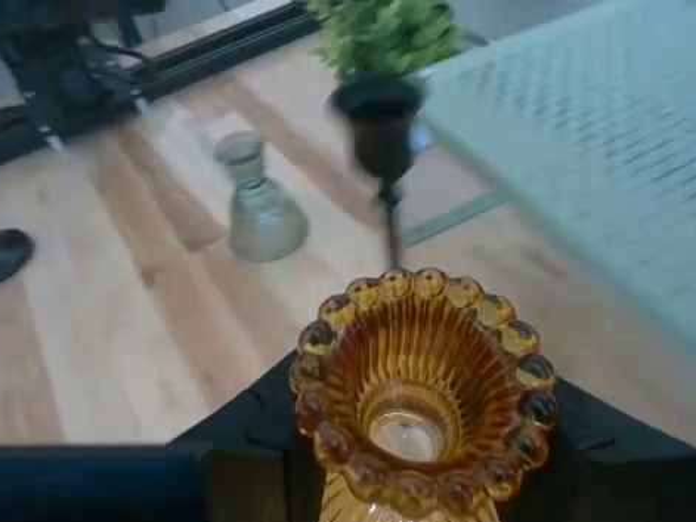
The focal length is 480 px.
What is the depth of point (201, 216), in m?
0.443
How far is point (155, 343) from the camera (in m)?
0.355
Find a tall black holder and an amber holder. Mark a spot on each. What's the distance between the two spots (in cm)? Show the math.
Tall black holder: at (376, 102), depth: about 16.0 cm
Amber holder: at (421, 367), depth: about 8.2 cm
Difference across the image: about 7.2 cm
Depth difference = 16.0 - 8.2 = 7.8 cm
Distance = sqrt(difference across the image^2 + depth difference^2) = sqrt(7.2^2 + 7.8^2) = 10.6 cm
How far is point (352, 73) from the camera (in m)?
0.392
